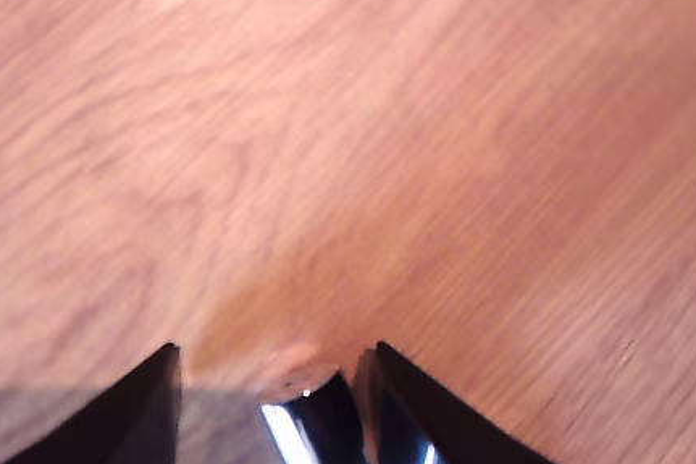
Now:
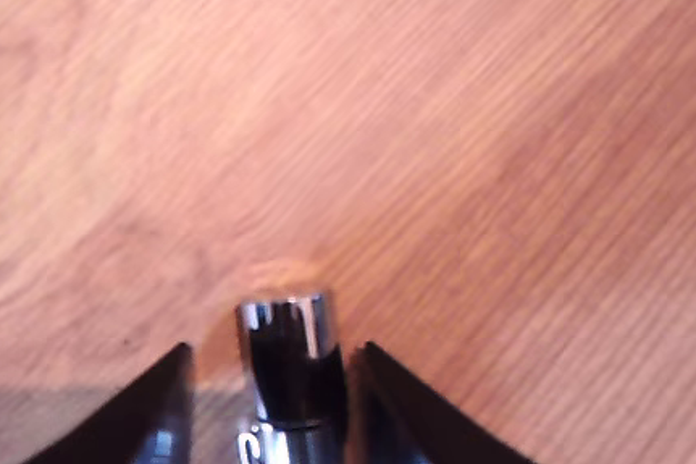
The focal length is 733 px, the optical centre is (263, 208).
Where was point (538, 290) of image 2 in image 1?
[679, 409]
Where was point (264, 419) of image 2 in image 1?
moved
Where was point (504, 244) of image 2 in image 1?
[646, 367]
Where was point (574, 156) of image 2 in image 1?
out of view
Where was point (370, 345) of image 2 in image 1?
on the gripper
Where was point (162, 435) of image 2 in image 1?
on the gripper
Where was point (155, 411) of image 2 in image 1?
on the gripper
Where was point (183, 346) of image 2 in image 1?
on the gripper
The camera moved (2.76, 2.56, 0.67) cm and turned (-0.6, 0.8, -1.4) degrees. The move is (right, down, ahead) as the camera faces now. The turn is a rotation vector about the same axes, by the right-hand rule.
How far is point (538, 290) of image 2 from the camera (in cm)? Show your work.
Same point in image 1: (679, 409)
Lens distortion: small
Without the rotation = (679, 409) rotated by (0.6, -0.8, 1.4) degrees = (660, 409)
Shift in x = 660 − 538 = 122 px
Pixels from centre = 660 − 263 = 397 px
Depth = (focal length × move right − pixels from centre × move ahead) / shift = (733 × 2.76 − 397 × 0.67) / 122 = (2023.08 − 265.99) / 122 = 1757.09 / 122 = 14.4 cm
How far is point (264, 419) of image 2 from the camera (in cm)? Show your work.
Same point in image 1: it moved, so can't triangulate
Estimated depth ≈ 12.3 cm
